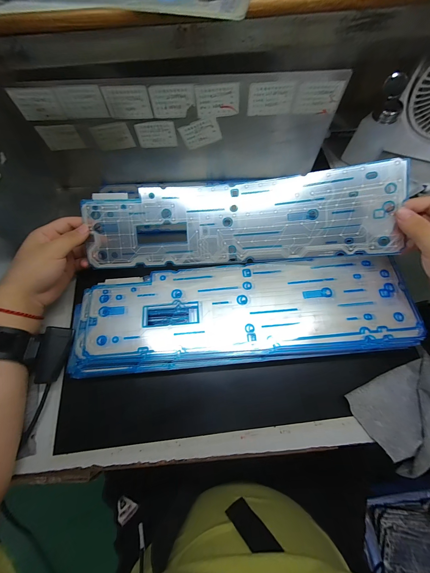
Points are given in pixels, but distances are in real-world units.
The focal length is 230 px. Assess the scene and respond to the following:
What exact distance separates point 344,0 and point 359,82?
47.0 cm

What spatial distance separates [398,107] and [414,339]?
14.88 inches

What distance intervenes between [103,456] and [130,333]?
14.7cm

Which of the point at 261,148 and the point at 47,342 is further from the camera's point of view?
the point at 261,148

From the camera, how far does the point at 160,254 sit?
338mm

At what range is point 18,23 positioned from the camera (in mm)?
197

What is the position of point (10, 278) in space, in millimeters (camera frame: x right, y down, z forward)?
(-251, -9, 285)

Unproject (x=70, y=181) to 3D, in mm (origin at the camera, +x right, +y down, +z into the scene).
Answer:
(-281, -204, 451)

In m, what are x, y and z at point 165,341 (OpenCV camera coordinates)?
(-0.062, 0.069, 0.289)

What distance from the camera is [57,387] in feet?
1.00

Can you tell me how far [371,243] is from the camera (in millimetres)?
289

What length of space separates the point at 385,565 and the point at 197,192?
127.3cm

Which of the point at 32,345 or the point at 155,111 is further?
the point at 155,111

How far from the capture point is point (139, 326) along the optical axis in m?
0.30

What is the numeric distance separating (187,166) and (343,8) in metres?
0.27

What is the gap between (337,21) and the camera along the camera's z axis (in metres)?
0.21

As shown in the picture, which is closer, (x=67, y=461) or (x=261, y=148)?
(x=67, y=461)

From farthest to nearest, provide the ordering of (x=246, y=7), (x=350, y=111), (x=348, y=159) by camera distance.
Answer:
1. (x=350, y=111)
2. (x=348, y=159)
3. (x=246, y=7)

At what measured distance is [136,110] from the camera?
0.33 meters

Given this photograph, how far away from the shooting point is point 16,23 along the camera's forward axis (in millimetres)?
197

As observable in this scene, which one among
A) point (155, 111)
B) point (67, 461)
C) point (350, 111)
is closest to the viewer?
point (67, 461)

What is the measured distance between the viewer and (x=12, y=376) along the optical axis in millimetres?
273

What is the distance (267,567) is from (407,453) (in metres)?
0.21
